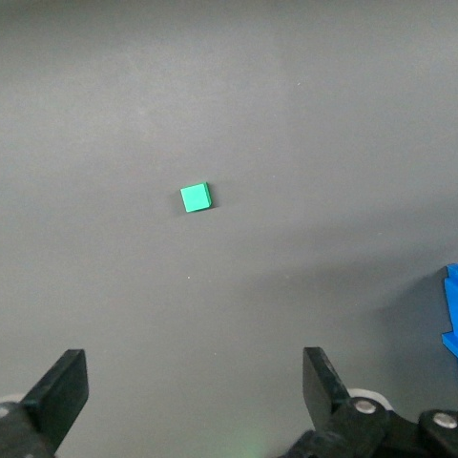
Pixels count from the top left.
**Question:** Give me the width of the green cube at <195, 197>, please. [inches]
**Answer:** Roughly 1.8 in

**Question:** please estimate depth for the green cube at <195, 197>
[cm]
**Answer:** Roughly 56.3 cm

